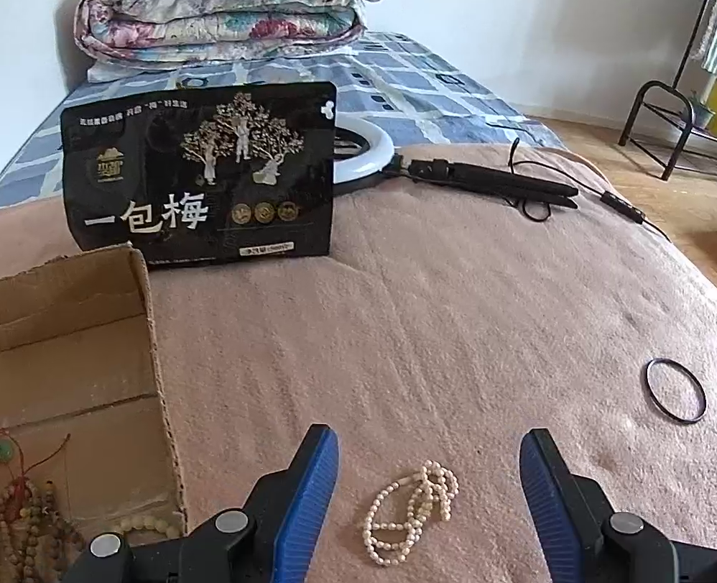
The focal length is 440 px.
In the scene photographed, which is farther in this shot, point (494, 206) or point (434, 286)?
point (494, 206)

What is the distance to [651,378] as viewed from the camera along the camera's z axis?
0.309 meters

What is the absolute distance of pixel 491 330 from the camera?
338 millimetres

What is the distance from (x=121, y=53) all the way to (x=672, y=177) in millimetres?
2066

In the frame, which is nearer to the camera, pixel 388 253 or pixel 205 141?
pixel 205 141

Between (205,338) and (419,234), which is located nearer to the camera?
(205,338)

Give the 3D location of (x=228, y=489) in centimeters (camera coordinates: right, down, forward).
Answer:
(-7.9, 11.1, 23.1)

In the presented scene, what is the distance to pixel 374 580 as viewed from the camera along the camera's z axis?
19.7 centimetres

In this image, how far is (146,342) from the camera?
0.299 m

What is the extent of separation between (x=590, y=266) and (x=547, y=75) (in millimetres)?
1660

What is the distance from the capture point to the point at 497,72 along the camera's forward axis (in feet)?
5.346

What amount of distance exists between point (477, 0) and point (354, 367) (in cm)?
164.8

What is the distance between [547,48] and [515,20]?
0.215m

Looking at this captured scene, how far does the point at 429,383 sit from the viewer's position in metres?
0.298

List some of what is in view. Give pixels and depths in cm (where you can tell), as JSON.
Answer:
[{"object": "folded quilt", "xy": [223, 15], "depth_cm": 86.5}, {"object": "white pearl necklace", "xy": [410, 511]}, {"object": "cardboard box", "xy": [159, 367]}, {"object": "black snack bag", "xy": [202, 187], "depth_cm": 33.9}]

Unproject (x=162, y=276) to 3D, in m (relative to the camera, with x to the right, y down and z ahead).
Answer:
(-0.172, -0.015, 0.360)

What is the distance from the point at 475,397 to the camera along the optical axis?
0.952 feet

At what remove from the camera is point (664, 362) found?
323 millimetres
